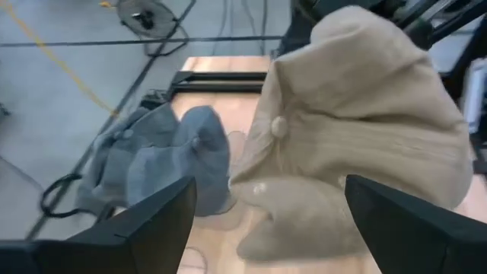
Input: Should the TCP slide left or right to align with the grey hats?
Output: left
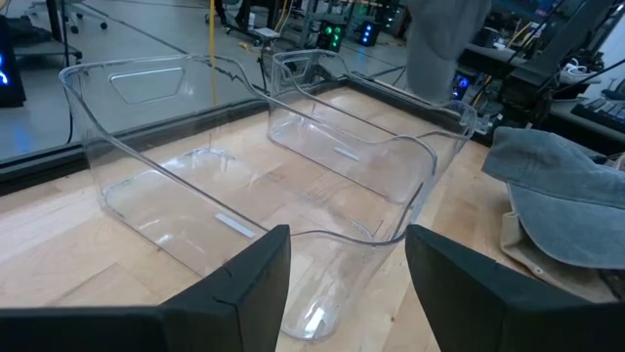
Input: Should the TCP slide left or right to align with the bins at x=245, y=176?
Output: left
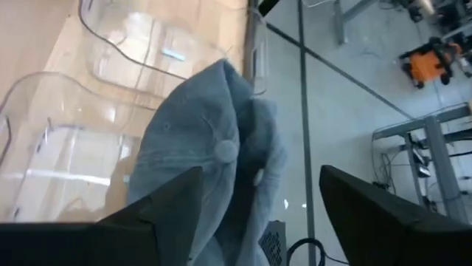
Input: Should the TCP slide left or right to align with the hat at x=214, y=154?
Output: left
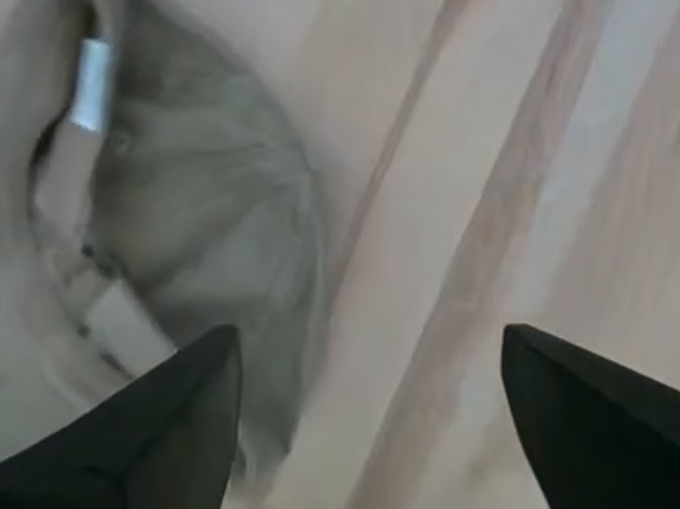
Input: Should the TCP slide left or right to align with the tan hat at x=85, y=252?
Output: left
